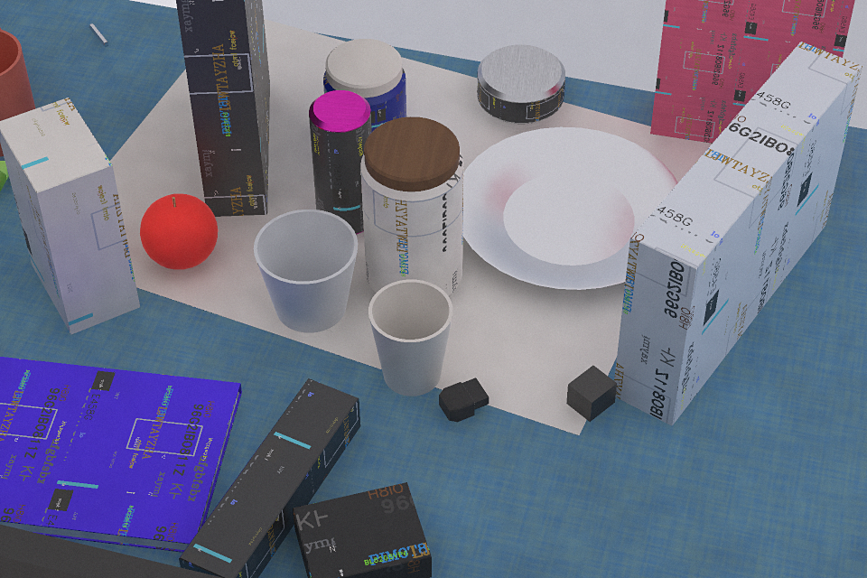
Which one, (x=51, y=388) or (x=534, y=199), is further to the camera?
(x=534, y=199)

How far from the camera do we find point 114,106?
65.88 inches

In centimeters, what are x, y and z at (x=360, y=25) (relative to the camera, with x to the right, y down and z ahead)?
(-11.8, -42.7, 278.4)

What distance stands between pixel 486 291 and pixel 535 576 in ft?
0.972

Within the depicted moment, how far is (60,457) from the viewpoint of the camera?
4.483 ft

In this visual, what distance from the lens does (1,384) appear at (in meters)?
1.418

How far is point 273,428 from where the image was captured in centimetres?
135.4

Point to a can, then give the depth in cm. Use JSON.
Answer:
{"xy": [340, 153], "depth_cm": 147.1}

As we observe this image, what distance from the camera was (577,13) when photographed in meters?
2.801

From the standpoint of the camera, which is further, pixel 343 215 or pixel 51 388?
pixel 343 215

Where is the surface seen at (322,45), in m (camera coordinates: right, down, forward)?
(-0.112, -0.246, 1.734)

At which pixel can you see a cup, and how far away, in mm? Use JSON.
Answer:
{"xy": [411, 321], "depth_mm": 1429}

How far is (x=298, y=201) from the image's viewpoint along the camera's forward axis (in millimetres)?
1581

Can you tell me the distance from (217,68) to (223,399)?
0.278 metres

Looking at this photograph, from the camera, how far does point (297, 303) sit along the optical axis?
1.434 meters

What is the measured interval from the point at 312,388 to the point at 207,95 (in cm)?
27.5

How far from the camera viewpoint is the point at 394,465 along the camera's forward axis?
137.6 centimetres

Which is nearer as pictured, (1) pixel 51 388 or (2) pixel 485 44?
(1) pixel 51 388

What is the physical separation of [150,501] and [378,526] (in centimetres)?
18.3
